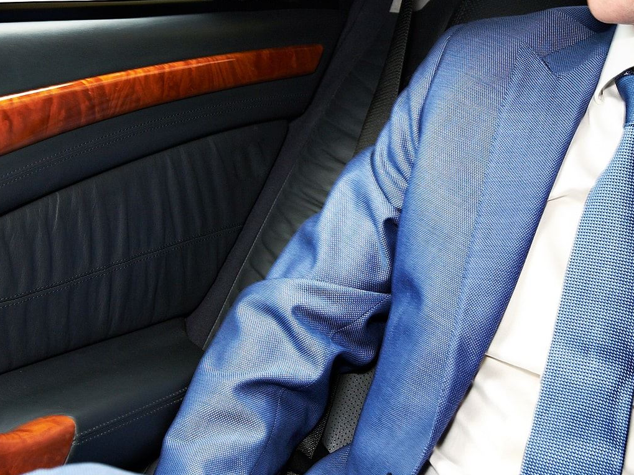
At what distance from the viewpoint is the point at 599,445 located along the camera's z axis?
3.96 ft

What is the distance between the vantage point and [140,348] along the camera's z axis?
6.32 feet

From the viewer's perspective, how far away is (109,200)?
72.4 inches

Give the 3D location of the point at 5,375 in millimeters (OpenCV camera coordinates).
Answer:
(-439, 192, 1746)

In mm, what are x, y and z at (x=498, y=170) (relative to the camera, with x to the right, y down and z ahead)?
(215, -79, 1413)

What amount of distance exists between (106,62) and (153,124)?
14 centimetres

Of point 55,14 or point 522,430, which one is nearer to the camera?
point 522,430

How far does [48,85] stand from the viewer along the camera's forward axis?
1.71 meters

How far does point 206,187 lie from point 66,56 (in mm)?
374

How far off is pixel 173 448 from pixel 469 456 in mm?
330

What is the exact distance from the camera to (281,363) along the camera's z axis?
139 centimetres

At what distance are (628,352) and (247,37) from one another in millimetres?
1048

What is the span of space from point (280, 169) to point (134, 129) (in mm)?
378

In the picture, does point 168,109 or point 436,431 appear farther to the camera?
point 168,109

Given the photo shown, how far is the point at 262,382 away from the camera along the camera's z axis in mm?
1383

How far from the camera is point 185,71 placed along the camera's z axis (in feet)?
6.32

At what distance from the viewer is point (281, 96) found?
2143 millimetres

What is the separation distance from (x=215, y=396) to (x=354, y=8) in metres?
1.08

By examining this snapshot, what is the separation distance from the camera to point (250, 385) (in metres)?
1.38

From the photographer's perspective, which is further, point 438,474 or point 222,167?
point 222,167

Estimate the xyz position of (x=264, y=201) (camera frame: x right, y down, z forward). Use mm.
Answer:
(-92, -66, 2138)
